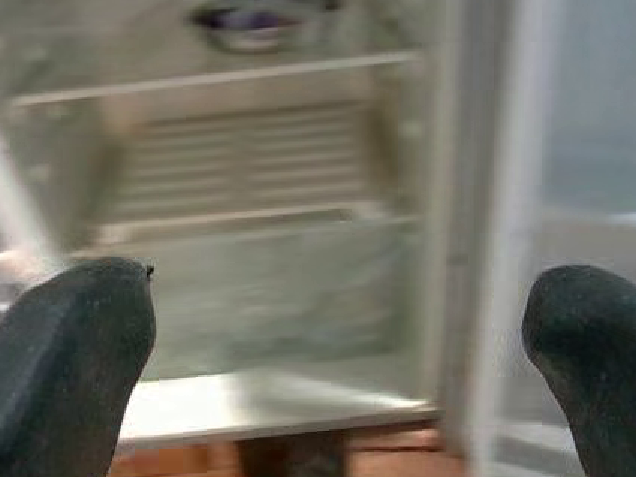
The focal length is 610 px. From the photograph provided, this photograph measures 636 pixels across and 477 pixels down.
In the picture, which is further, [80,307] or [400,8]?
[400,8]

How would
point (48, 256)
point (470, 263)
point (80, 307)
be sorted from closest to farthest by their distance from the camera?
point (80, 307) < point (470, 263) < point (48, 256)

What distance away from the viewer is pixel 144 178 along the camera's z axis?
764 mm

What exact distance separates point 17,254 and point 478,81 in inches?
17.66

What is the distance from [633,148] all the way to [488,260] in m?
0.130

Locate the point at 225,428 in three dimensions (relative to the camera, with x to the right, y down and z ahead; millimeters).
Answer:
(-119, 244, 767)

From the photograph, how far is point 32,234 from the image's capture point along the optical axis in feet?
1.981

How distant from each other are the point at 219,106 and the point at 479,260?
1.626 ft

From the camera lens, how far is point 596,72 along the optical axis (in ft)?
1.373

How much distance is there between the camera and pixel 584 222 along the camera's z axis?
421 mm

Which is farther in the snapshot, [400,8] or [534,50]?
[400,8]

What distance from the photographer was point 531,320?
100mm

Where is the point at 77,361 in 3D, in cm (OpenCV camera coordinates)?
(-2.8, 1.4, 6.9)

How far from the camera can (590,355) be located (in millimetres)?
84

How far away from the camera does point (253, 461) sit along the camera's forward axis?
905mm

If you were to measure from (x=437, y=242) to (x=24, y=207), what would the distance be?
41.0cm

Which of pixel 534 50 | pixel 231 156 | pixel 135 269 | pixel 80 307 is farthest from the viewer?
pixel 231 156

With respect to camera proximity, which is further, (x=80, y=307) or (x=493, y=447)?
(x=493, y=447)

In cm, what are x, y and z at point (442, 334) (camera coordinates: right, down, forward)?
(13.7, 10.7, 67.3)

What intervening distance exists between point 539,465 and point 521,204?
291 mm

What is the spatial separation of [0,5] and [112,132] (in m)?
0.291

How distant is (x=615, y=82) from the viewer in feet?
1.375

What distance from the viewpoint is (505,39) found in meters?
0.421
